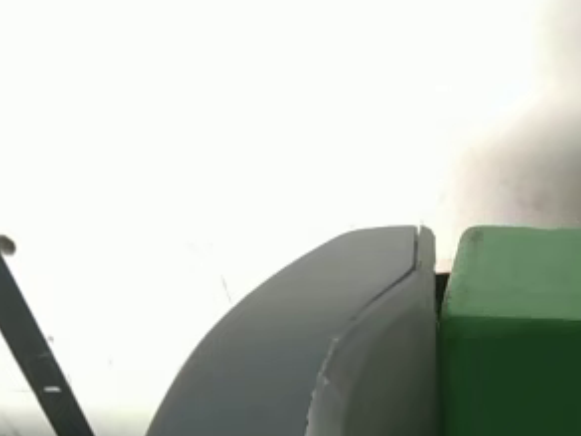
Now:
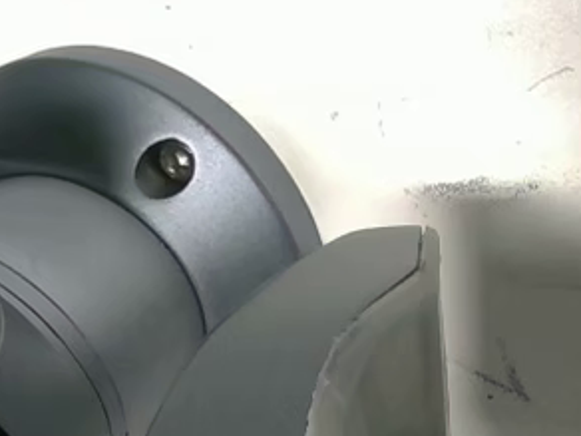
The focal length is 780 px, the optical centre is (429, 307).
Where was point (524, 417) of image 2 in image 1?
out of view
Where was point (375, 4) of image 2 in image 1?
out of view
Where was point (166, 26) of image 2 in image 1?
out of view
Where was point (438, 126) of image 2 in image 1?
out of view
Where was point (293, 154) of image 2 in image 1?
out of view
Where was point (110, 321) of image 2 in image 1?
out of view
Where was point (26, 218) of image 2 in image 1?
out of view
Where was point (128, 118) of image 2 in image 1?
out of view
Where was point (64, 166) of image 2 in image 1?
out of view
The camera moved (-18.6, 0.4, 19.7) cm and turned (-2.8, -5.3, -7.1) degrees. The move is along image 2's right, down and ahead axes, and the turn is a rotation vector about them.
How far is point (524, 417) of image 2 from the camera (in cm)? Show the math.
Match in image 1: out of view, so can't triangulate
Estimated depth ≈ 19.6 cm
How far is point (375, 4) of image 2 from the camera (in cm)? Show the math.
Match in image 1: out of view, so can't triangulate
Estimated depth ≈ 15.1 cm
